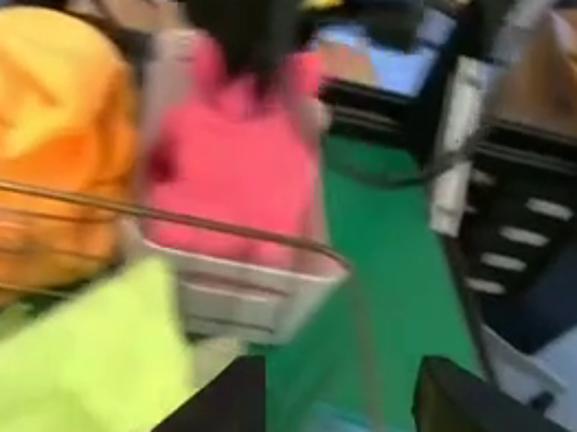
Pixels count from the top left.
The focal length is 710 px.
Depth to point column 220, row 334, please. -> Approximately 44.4 cm.
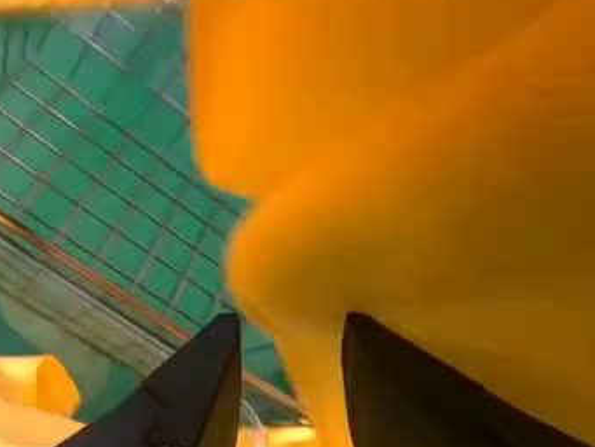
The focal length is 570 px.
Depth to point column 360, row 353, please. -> Approximately 9.2 cm.
